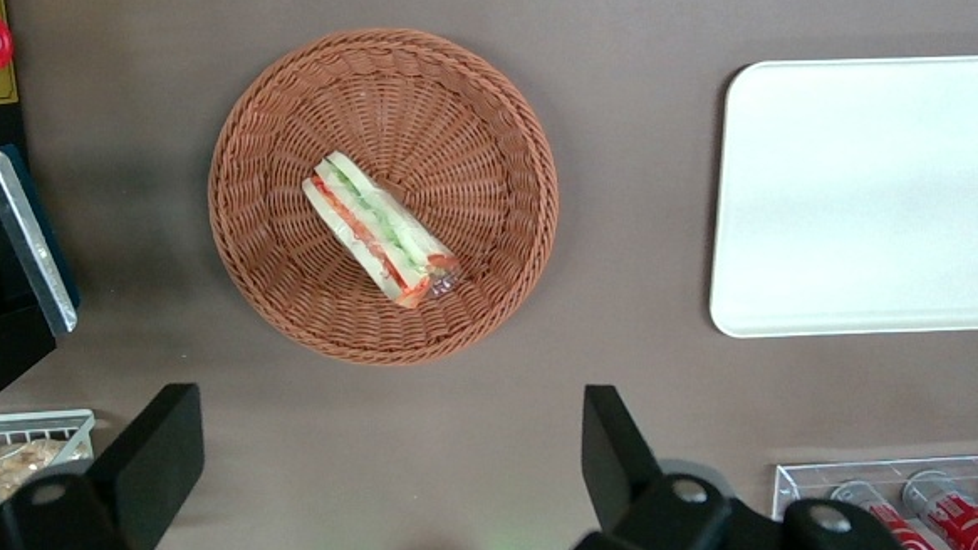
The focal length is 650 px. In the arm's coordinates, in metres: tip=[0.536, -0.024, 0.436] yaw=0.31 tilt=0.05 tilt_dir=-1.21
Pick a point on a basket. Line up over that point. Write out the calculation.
Basket: at (416, 109)
Where the gripper would land: (427, 145)
Error right in the picture ≈ -0.009 m
Error up in the picture ≈ 0.031 m
Picture right, in the arm's axes = (cos(yaw), sin(yaw)) = (cos(0.31), sin(0.31)) = (0.952, 0.305)
Picture up, in the arm's axes = (-sin(yaw), cos(yaw)) = (-0.305, 0.952)
Move = error right × picture right + error up × picture up = -0.009 × (0.952, 0.305) + 0.031 × (-0.305, 0.952) = (-0.018, 0.027) m
Goal = tip + move = (0.536, -0.024) + (-0.018, 0.027) = (0.518, 0.003) m
Distance to move = √((-0.018)² + 0.027²) = 0.032 m
Lined up already (within 0.02 m)? 0.032 ≥ 0.02, so no
